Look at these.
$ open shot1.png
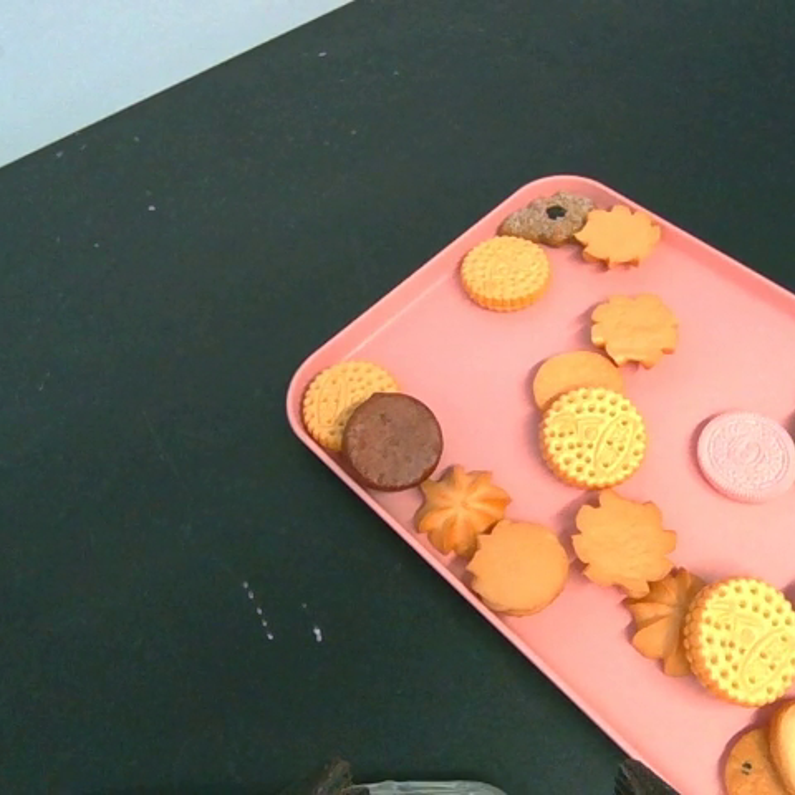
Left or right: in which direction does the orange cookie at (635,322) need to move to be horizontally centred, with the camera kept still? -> left
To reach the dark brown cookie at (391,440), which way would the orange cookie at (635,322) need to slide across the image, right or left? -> left
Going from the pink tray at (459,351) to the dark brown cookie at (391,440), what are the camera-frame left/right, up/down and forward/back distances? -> left: 2.8 centimeters; down: 4.2 centimeters; back: 5.0 centimeters
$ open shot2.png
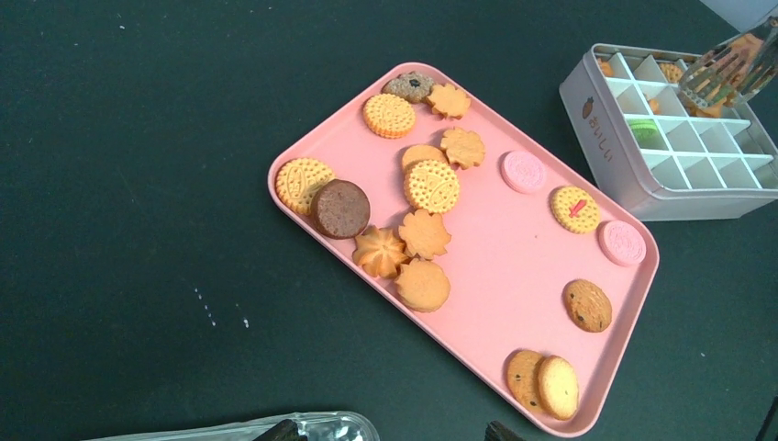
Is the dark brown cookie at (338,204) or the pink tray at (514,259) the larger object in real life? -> the pink tray
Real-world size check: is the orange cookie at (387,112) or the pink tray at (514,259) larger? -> the pink tray
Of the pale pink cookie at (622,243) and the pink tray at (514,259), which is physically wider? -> the pink tray
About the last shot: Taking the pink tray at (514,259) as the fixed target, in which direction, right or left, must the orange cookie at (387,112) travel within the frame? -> right
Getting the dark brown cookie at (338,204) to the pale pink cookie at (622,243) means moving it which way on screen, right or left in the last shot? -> right
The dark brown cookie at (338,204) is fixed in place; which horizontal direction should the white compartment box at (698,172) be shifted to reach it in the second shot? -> left
